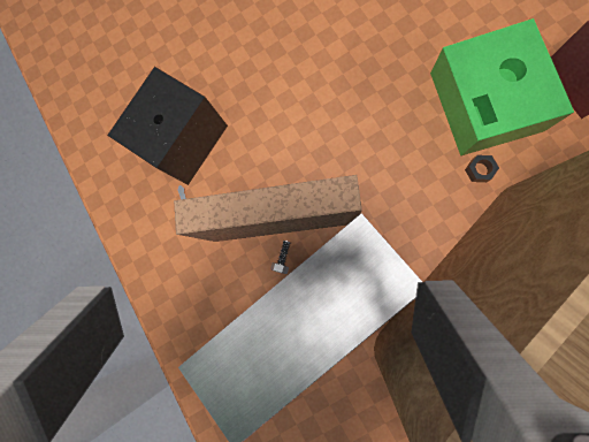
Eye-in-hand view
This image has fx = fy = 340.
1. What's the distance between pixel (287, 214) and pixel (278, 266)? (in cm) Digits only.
7.1
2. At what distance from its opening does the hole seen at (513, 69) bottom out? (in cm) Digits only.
1.4
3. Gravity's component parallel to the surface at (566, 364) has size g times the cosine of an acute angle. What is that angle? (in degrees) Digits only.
90
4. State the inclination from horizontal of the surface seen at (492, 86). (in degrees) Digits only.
0
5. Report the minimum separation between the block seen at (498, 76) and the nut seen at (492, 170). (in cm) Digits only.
0.5
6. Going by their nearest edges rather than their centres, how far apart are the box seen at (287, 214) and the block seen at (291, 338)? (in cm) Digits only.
0.6
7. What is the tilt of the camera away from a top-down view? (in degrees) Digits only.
10
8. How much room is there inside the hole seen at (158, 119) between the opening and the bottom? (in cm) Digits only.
0.9
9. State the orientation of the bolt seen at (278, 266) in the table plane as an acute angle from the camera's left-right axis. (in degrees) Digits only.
74
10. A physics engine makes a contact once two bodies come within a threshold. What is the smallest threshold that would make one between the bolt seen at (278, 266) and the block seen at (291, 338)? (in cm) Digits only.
0.8
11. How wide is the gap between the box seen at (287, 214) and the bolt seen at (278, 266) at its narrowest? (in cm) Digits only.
0.6
